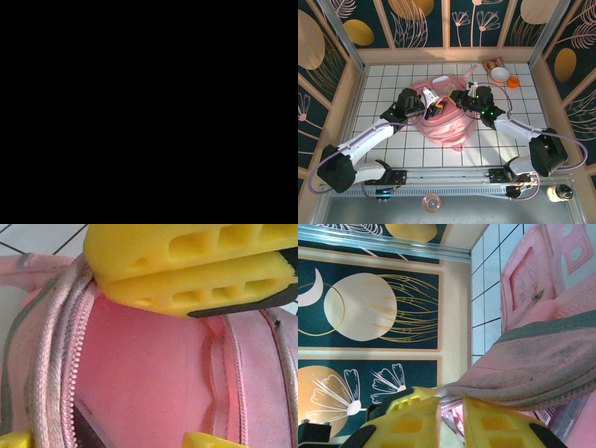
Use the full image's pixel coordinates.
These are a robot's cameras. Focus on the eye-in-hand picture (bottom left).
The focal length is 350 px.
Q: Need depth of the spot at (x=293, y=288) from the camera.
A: Depth: 12.2 centimeters.
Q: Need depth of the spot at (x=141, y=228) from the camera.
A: Depth: 8.6 centimeters.
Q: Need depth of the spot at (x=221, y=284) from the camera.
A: Depth: 11.3 centimeters.
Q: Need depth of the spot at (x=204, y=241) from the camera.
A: Depth: 9.0 centimeters.
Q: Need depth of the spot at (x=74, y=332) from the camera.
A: Depth: 9.4 centimeters.
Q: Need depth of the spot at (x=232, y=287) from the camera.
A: Depth: 11.7 centimeters.
